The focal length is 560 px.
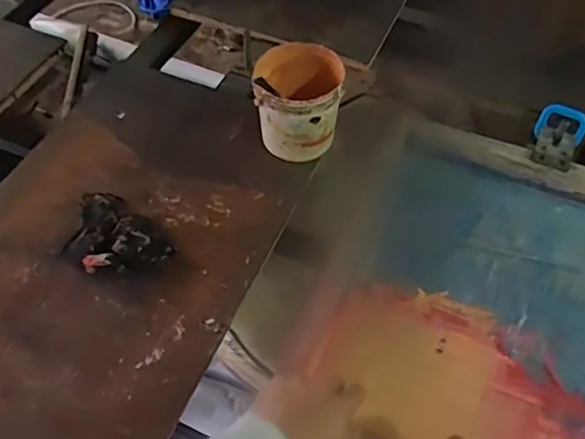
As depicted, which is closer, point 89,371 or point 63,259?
point 89,371

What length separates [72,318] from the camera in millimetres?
694

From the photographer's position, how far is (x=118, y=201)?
0.798 meters

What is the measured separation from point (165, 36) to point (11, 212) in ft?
1.738

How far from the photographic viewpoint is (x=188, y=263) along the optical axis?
738 millimetres

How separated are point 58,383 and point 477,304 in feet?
1.679

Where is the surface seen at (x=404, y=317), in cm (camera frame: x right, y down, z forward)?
(13.8, 12.0, 69.5)

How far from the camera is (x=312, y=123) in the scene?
2.576 feet

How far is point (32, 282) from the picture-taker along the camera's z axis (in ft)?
2.349

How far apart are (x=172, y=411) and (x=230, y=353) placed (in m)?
0.604

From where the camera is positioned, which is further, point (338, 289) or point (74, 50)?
point (74, 50)

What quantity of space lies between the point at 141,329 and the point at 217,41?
6.890ft

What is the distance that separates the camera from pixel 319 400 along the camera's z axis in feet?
1.646

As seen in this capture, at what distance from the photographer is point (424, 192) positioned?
0.798 meters

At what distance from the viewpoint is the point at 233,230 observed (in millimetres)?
773

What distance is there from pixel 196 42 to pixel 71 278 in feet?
6.344

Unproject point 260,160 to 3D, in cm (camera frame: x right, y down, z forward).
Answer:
(-4.8, -8.9, 85.3)

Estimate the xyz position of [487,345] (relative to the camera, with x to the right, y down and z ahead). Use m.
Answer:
(0.233, 0.151, 0.675)

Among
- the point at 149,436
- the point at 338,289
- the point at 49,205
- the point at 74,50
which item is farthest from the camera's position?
the point at 74,50

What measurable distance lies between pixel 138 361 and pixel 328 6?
0.807 metres

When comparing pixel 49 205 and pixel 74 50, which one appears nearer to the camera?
pixel 49 205

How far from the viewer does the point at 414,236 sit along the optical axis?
2.514 feet

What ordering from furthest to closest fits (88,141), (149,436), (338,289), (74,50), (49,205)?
1. (74,50)
2. (88,141)
3. (49,205)
4. (338,289)
5. (149,436)
